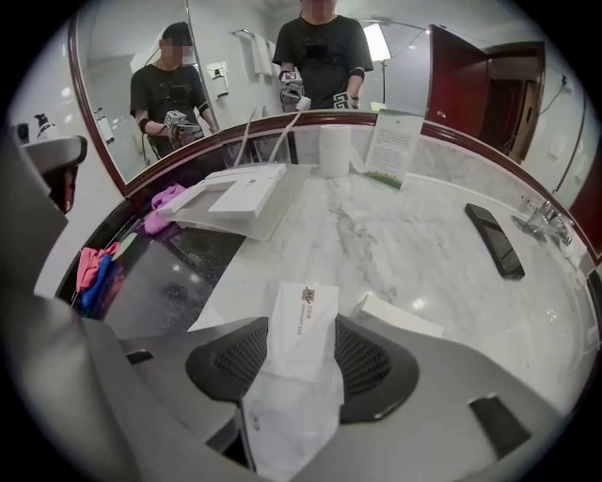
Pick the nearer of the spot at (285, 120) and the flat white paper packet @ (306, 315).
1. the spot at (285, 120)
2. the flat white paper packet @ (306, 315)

2

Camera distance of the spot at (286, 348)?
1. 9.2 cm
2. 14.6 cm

1

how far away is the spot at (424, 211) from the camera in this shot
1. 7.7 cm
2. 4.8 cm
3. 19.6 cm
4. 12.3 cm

3

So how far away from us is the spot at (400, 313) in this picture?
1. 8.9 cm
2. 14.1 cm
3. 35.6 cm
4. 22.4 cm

1

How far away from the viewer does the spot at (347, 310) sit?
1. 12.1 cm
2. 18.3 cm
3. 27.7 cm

1

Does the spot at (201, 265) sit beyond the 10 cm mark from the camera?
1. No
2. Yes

2

